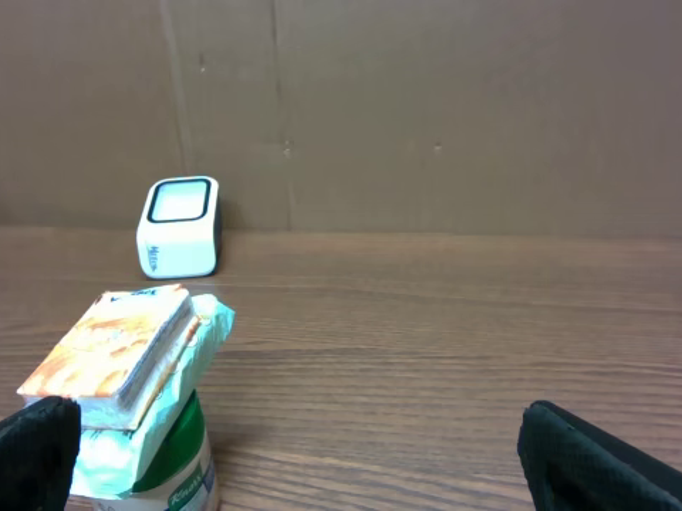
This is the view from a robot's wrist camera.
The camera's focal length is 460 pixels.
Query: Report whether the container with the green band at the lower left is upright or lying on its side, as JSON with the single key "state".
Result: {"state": "upright"}
Query: Depth of the spot at pixel (446, 239) from the viewer?
Result: 23.8 inches from the camera.
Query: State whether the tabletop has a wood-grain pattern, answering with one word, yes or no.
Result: Yes
Query: Between the brown cardboard wall at pixel (421, 115) and the spot at pixel (337, 395), which is nearer the lens?
Result: It's the spot at pixel (337, 395).
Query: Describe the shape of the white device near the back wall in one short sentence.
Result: It is a small block with rounded corners.
Query: Which one is more in the foreground, the spot at pixel (436, 195) or the spot at pixel (181, 224)?
Result: Should be the spot at pixel (181, 224).
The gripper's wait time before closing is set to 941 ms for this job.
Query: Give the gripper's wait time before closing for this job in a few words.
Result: 941 ms
